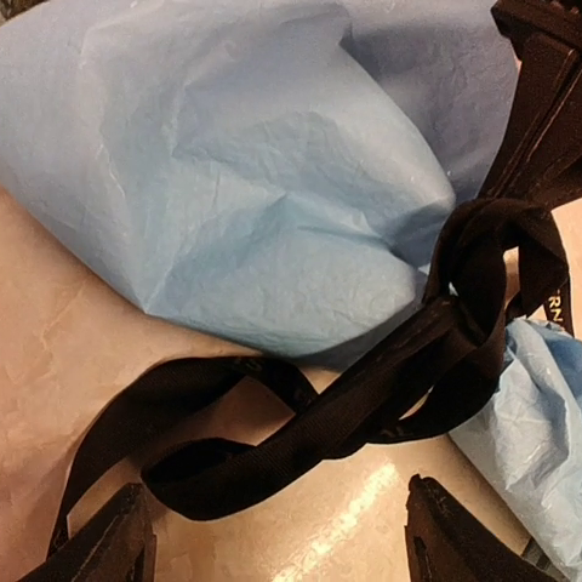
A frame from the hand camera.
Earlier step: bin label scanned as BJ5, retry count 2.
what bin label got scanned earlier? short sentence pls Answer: The bin label scanned was BJ5.
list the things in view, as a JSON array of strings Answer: ["knotted black strap", "crumpled light blue sheet material", "shiny beige surface", "dark gripper fingers"]
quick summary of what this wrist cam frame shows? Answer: A black fabric strap tied in a knot lies over crumpled light blue sheet material on a shiny beige surface, with dark gripper fingers at the bottom edge.
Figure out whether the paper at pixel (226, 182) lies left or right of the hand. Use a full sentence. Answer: To center on the paper at pixel (226, 182), the arm must translate left.
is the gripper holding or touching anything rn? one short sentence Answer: Nothing is held between the fingers, though the left one is close to the black strap and may be touching it.
